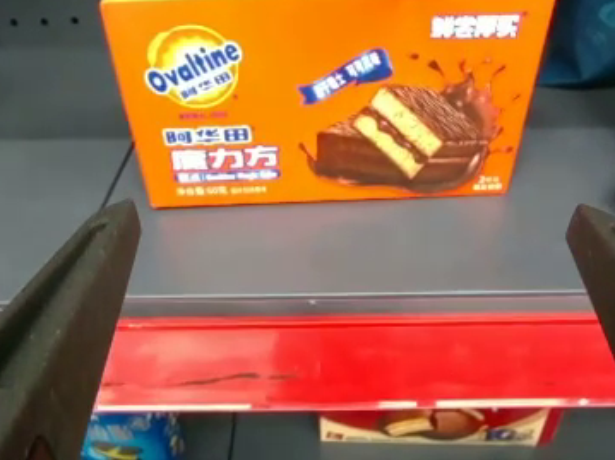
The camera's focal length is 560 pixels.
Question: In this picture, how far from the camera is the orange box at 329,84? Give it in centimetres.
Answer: It's 23.9 centimetres away.

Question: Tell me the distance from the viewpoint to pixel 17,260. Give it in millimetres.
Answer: That's 256 millimetres.

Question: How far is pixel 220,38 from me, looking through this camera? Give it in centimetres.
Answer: About 22.7 centimetres.

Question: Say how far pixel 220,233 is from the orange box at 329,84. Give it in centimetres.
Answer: It comes to 8.5 centimetres.

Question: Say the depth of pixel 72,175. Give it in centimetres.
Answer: Roughly 31.2 centimetres.

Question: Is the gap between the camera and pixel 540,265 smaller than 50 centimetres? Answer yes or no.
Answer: yes

